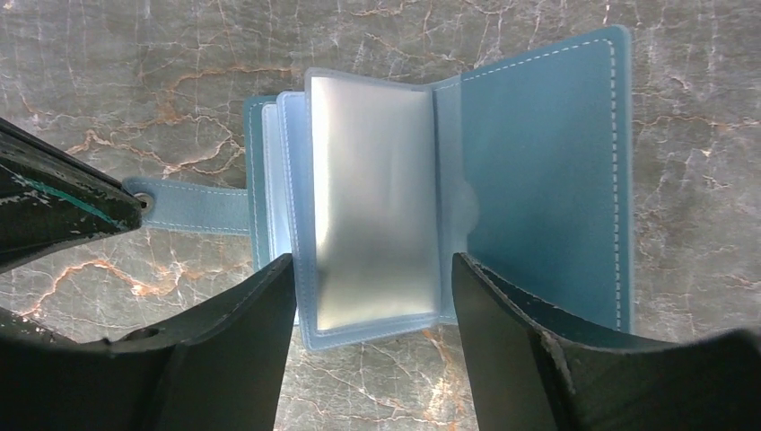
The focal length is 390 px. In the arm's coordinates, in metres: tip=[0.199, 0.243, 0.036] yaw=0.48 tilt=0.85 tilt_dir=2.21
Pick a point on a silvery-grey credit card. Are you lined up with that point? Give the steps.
Silvery-grey credit card: at (372, 197)
Going straight down, the gripper lands at: (375, 261)
Error right in the picture ≈ -0.001 m
Error up in the picture ≈ 0.024 m
Picture right, in the arm's axes = (cos(yaw), sin(yaw)) = (cos(0.48), sin(0.48)) = (0.887, 0.462)
Picture up, in the arm's axes = (-sin(yaw), cos(yaw)) = (-0.462, 0.887)
Move = error right * picture right + error up * picture up = -0.001 * (0.887, 0.462) + 0.024 * (-0.462, 0.887) = (-0.012, 0.021) m
New position = tip + move = (0.199, 0.243) + (-0.012, 0.021) = (0.187, 0.264) m
Length of the move = sqrt((-0.012)^2 + 0.021^2) = 0.024 m
Lined up (within 0.02 m)? 0.024 >= 0.02, so no
